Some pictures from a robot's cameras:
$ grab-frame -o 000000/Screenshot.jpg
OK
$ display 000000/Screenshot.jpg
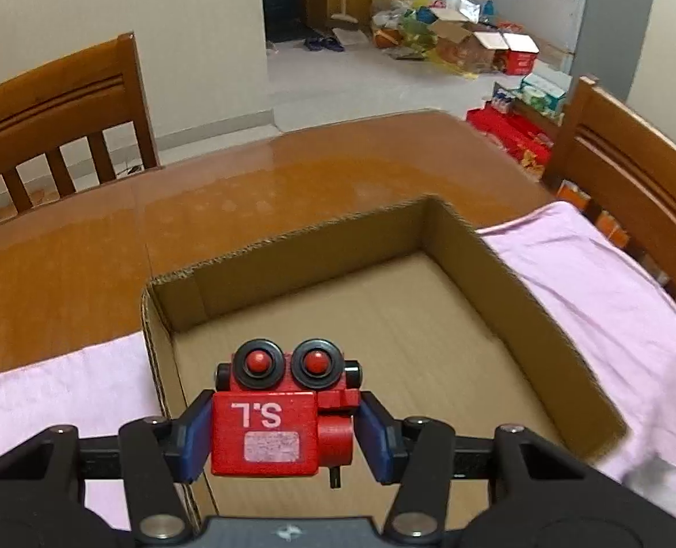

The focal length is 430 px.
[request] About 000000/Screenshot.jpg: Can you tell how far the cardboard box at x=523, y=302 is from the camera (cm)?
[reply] 29.1
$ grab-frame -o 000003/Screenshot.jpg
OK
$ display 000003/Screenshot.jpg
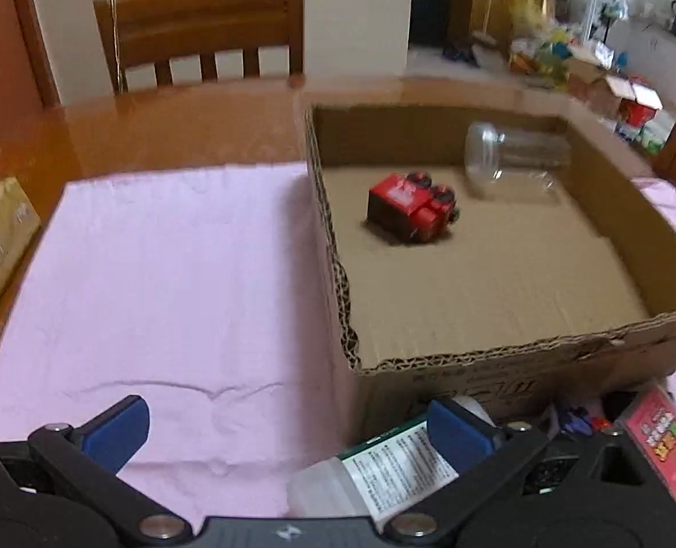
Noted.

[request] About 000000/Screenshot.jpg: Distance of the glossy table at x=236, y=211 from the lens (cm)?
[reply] 44.6
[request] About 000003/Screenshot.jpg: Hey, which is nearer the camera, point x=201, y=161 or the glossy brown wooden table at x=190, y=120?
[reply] point x=201, y=161
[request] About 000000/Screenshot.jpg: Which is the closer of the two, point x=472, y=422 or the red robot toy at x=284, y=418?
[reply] red robot toy at x=284, y=418
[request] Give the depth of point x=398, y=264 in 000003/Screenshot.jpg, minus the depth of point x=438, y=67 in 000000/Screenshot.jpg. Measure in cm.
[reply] -263.1
